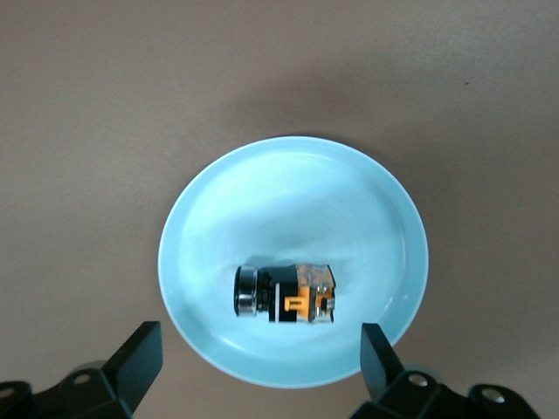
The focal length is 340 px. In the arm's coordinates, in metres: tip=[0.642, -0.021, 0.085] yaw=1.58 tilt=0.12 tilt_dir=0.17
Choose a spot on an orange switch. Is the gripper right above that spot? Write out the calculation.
Orange switch: at (286, 294)
Spot straight below the gripper: (264, 289)
Error right in the image ≈ 0.014 m
Error up in the image ≈ -0.002 m
Image right, in the arm's axes = (cos(yaw), sin(yaw)) = (cos(1.58), sin(1.58)) = (-0.009, 1.000)
Image up, in the arm's axes = (-sin(yaw), cos(yaw)) = (-1.000, -0.009)
Move = error right × image right + error up × image up = 0.014 × (-0.009, 1.000) + (-0.002) × (-1.000, -0.009) = (0.002, 0.014) m
Goal = tip + move = (0.642, -0.021) + (0.002, 0.014) = (0.644, -0.007) m
Distance to move = √(0.002² + 0.014²) = 0.014 m
Lined up (within 0.02 m)? 0.014 < 0.02, so yes
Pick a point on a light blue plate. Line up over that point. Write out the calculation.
Light blue plate: at (287, 188)
Spot straight below the gripper: (264, 289)
Error right in the image ≈ 0.017 m
Error up in the image ≈ 0.063 m
Image right, in the arm's axes = (cos(yaw), sin(yaw)) = (cos(1.58), sin(1.58)) = (-0.009, 1.000)
Image up, in the arm's axes = (-sin(yaw), cos(yaw)) = (-1.000, -0.009)
Move = error right × image right + error up × image up = 0.017 × (-0.009, 1.000) + 0.063 × (-1.000, -0.009) = (-0.063, 0.016) m
Goal = tip + move = (0.642, -0.021) + (-0.063, 0.016) = (0.579, -0.005) m
Distance to move = √((-0.063)² + 0.016²) = 0.065 m
Lined up already (within 0.02 m)? 0.065 ≥ 0.02, so no
